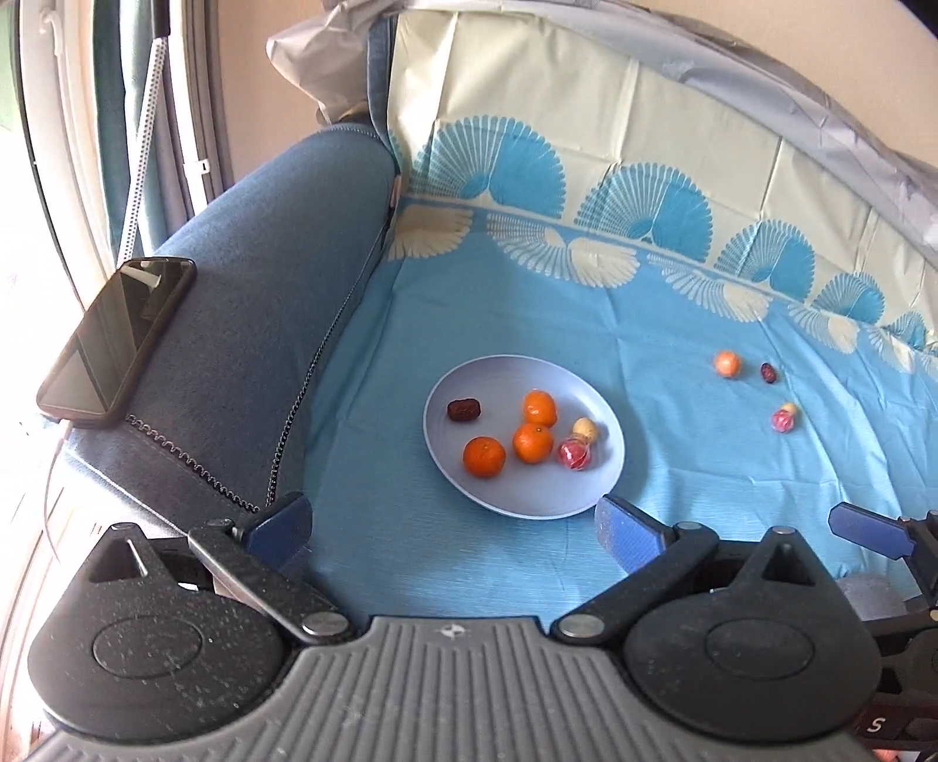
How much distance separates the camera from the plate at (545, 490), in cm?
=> 38.7
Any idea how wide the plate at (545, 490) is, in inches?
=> 7.8
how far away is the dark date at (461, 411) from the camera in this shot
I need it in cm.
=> 42.4
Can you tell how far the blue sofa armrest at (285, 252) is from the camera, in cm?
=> 37.4
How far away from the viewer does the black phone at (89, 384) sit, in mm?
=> 203
